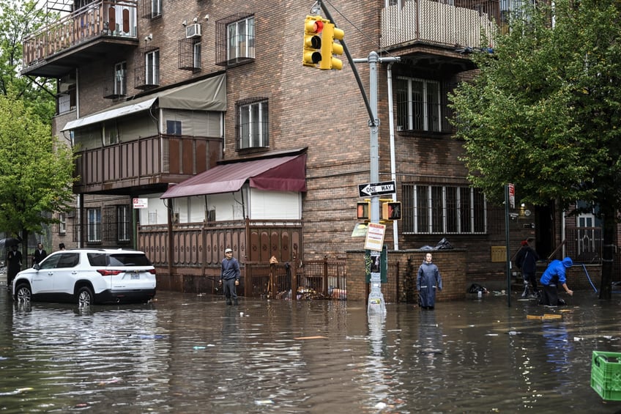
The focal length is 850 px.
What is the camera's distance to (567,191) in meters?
22.5

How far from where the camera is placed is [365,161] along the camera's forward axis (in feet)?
86.1

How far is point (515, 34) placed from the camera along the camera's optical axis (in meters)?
24.6

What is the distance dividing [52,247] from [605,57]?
1256 inches

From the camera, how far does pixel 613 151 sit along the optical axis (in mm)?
22828

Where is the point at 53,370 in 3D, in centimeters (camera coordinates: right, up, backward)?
(-348, -221, -1143)

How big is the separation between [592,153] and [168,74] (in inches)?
741

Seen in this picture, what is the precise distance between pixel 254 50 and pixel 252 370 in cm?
2122

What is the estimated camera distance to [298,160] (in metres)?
28.5

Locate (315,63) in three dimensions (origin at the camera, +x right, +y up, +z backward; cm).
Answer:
(9, 279, -1642)

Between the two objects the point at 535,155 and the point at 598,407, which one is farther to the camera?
the point at 535,155

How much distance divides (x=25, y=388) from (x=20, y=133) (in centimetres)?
2746

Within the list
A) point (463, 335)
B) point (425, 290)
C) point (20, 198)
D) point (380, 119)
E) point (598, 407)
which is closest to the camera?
point (598, 407)

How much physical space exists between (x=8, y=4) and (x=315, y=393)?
159ft

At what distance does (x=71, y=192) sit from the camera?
3716cm

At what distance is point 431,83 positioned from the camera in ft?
90.2

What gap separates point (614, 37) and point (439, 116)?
628 centimetres

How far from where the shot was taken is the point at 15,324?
18719 millimetres

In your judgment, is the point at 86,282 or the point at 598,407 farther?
the point at 86,282

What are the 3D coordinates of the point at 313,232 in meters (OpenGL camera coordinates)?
(0.09, -0.86, -28.41)

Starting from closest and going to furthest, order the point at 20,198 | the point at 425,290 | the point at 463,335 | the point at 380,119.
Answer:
the point at 463,335, the point at 425,290, the point at 380,119, the point at 20,198

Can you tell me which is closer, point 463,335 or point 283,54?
point 463,335

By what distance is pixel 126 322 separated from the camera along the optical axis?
18.7 meters
